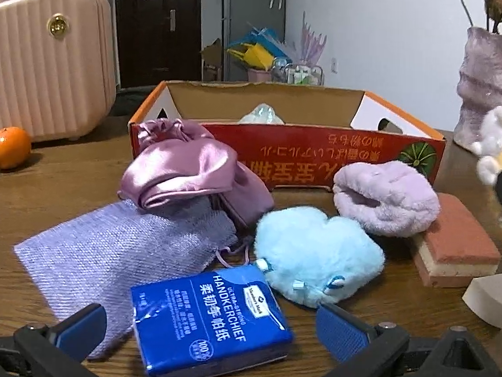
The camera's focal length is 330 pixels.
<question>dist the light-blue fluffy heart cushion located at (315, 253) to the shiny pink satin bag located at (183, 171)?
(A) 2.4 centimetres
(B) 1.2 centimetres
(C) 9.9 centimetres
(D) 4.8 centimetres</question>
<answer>(C) 9.9 centimetres</answer>
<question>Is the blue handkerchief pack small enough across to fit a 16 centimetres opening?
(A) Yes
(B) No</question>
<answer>(A) Yes</answer>
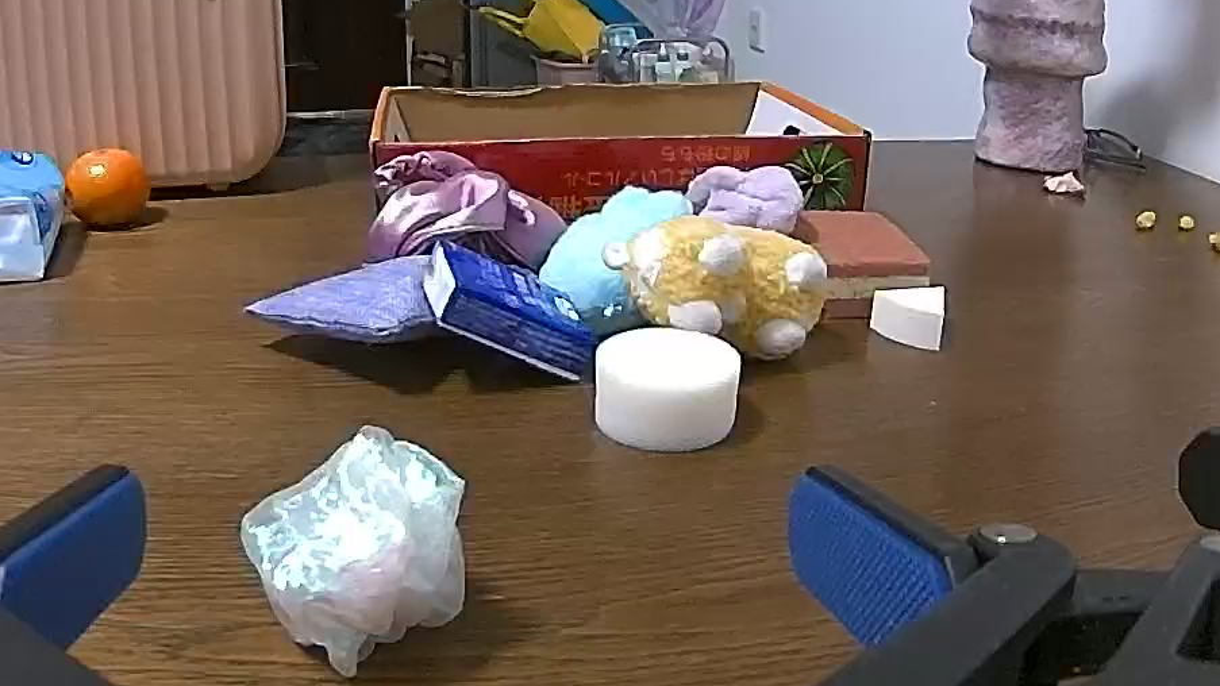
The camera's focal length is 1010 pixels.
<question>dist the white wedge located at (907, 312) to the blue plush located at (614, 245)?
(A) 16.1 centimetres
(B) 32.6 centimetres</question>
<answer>(A) 16.1 centimetres</answer>
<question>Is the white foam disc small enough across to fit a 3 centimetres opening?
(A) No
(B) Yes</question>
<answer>(A) No</answer>
